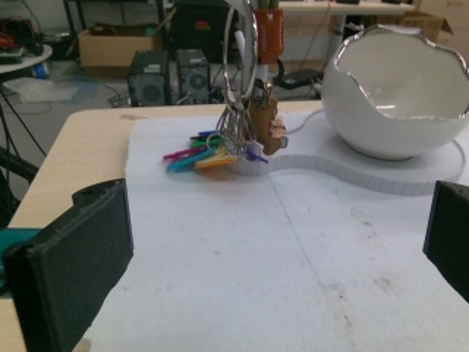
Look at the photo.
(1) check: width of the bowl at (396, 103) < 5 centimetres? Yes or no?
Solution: No.
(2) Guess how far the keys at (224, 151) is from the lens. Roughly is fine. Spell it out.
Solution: Twenty-nine centimetres.
